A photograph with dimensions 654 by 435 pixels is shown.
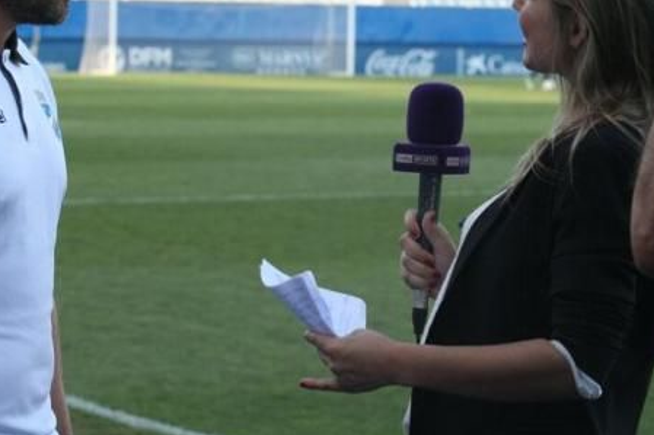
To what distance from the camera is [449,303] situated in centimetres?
337

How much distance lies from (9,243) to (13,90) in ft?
0.93

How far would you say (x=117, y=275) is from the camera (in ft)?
43.2

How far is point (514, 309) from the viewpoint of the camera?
129 inches

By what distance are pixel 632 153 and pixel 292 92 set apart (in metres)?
34.9

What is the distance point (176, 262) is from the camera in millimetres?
13785

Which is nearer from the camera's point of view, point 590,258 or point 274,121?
point 590,258

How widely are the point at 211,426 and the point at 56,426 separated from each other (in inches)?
193

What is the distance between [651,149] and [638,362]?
32.1 inches

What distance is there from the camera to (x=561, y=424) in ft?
10.7

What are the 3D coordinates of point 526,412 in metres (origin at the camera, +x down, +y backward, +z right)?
(0.31, -3.26, 0.32)

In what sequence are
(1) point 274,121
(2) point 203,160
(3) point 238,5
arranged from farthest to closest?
(3) point 238,5, (1) point 274,121, (2) point 203,160

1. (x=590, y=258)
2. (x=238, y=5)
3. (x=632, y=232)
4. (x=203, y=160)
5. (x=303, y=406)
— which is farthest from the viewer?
(x=238, y=5)

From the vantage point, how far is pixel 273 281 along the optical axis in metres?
3.18

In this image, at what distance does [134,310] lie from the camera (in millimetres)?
11702

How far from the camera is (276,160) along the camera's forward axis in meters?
22.2

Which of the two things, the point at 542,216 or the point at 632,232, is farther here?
the point at 542,216

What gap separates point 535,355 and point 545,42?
55 cm

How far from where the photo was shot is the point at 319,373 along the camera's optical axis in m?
9.77

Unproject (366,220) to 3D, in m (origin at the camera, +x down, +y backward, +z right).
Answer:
(0.02, -16.77, 0.32)

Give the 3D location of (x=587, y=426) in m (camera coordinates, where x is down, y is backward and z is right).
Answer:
(0.34, -3.27, 0.42)

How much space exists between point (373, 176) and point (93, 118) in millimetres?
8868

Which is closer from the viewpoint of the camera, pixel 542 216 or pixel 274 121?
pixel 542 216
